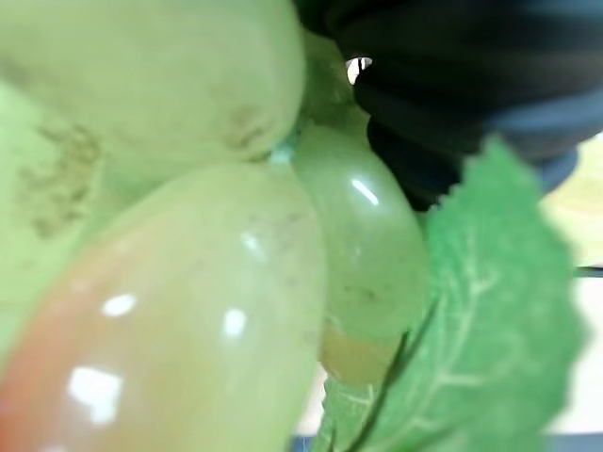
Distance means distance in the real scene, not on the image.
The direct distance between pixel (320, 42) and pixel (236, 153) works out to 40 mm.
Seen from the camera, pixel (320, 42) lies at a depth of 85 mm.
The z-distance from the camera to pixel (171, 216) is 68 mm.
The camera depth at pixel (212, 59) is 71 mm.
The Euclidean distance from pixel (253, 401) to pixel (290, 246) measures 37 mm.
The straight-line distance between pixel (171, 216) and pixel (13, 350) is 43 mm.
